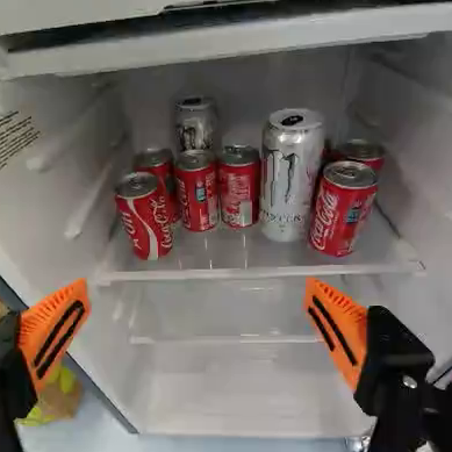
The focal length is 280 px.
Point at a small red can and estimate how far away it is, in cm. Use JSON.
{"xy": [196, 165], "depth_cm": 33.9}
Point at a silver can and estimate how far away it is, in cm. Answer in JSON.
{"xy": [294, 130], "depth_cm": 27.1}
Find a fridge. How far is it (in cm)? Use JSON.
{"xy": [5, 67], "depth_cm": 20.8}
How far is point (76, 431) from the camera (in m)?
0.569
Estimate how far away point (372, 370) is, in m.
0.112
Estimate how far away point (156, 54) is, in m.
0.197
